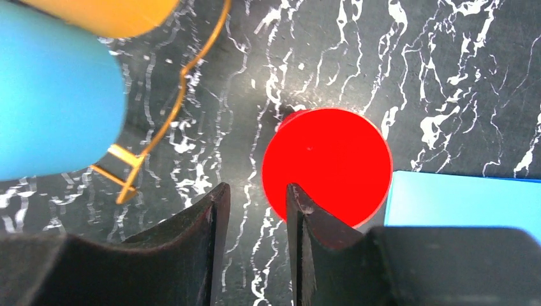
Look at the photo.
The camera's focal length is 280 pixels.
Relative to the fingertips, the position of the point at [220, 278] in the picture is lower.
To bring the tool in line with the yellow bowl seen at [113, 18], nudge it left.
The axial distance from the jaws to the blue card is 9 centimetres.
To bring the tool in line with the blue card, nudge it right.
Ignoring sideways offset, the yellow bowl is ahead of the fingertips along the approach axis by 5 centimetres.
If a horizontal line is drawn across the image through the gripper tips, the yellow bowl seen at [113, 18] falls above it.
